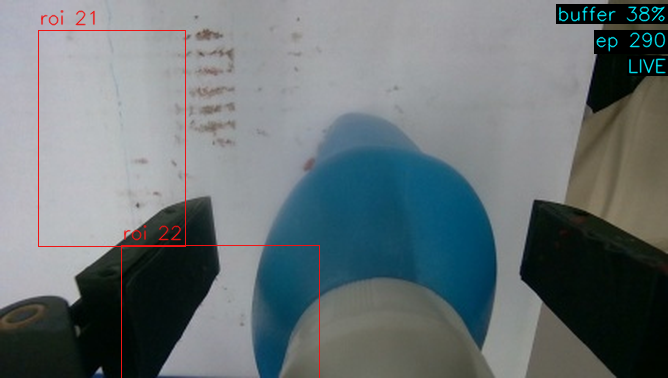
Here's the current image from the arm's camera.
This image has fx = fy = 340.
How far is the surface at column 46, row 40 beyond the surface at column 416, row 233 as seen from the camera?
14.5 centimetres.

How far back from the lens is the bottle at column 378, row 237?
It's about 6.2 centimetres away.

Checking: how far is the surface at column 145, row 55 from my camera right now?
Maybe 21.0 centimetres.

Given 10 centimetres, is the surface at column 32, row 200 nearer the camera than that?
No

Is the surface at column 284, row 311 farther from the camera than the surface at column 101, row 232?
No

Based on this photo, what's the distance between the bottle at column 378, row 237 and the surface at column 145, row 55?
Just about 21.5 centimetres.

